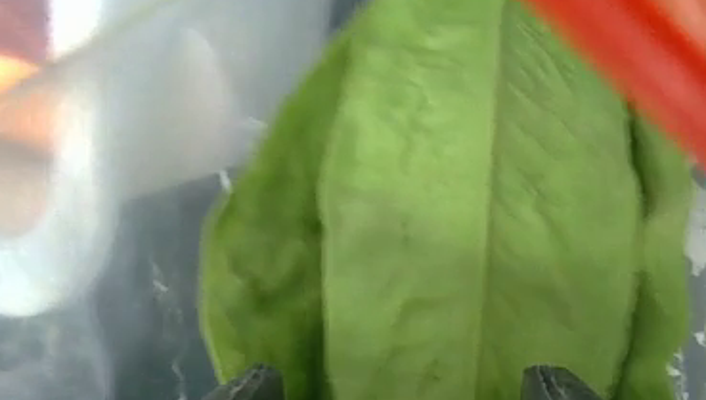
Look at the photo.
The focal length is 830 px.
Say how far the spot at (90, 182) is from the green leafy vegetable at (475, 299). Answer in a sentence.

My estimate is 11.1 cm.

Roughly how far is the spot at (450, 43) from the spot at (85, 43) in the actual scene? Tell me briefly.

9.1 cm or so.

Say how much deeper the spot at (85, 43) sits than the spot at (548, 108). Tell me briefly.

Something like 4.3 cm.

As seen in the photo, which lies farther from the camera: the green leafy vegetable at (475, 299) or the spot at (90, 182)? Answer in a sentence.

It's the spot at (90, 182).

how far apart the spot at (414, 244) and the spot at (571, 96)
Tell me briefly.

Straight line: 4.5 cm.

